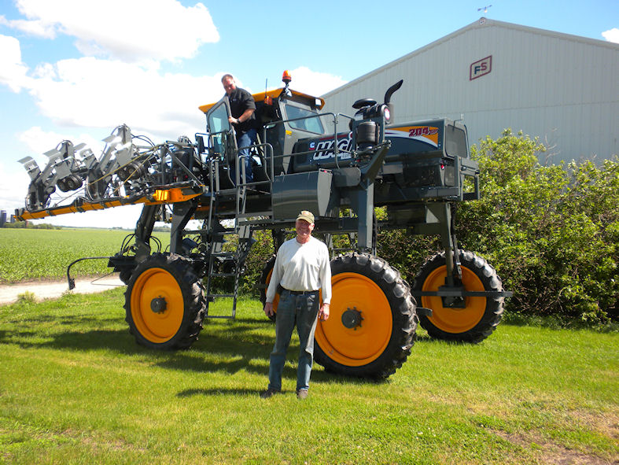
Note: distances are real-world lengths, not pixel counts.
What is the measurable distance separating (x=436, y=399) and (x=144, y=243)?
5852mm

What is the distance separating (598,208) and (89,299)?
12.4 meters

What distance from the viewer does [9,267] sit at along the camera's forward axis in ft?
66.5

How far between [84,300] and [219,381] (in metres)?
8.85

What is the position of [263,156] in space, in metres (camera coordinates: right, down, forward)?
(-0.65, -1.09, 6.88)

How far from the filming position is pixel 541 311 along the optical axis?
9.68 meters

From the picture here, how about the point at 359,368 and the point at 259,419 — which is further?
the point at 359,368

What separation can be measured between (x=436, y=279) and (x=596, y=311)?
3424 millimetres

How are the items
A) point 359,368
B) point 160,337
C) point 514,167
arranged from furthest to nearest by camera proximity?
point 514,167 → point 160,337 → point 359,368

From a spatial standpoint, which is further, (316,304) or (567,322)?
(567,322)

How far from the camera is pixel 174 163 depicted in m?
7.81

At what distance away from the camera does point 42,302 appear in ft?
39.8

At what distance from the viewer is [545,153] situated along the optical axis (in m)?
14.9

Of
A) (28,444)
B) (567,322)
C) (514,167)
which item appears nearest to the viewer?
(28,444)

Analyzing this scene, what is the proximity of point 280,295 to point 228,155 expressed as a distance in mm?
3014

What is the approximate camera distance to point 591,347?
7320mm

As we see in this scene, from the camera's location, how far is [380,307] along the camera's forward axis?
17.7ft

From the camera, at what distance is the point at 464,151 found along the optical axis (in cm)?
688

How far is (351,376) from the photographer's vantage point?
544 centimetres

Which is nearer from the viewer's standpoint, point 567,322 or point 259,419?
point 259,419

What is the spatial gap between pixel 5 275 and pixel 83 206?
1269cm

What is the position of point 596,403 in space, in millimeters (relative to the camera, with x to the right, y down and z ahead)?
(2837, 1687, 4773)

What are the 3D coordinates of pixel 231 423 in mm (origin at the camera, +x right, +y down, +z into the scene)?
(-665, 1632, 4125)
